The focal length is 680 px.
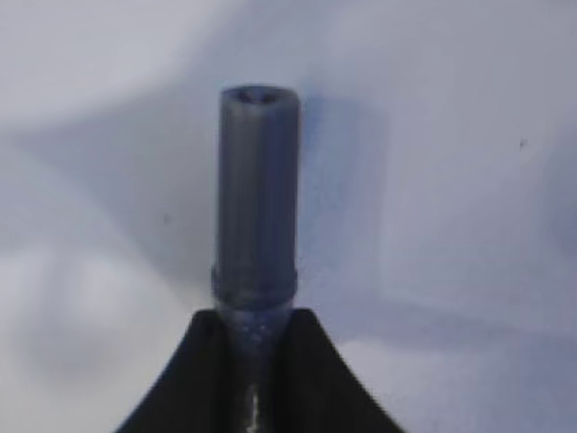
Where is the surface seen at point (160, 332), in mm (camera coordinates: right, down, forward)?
(-25, 22, 133)

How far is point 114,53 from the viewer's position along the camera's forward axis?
111mm

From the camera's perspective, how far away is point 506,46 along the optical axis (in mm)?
112

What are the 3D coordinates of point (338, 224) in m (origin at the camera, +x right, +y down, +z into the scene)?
(0.009, 0.001, 0.124)

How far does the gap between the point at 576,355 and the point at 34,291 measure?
105 mm

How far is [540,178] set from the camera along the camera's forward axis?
0.121 meters

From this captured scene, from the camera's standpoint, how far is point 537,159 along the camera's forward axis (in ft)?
0.393

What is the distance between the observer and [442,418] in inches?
5.59

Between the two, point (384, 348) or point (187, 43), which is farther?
point (384, 348)

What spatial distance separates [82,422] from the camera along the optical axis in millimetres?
141

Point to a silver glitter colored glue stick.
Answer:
(256, 199)

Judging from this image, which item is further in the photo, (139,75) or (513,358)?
(513,358)

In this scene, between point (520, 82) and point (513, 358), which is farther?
point (513, 358)

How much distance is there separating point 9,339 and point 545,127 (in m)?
0.107

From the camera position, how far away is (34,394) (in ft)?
0.455

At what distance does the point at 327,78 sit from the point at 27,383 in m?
0.085

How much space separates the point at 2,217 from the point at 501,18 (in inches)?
3.65

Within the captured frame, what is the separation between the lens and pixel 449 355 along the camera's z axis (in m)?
0.136
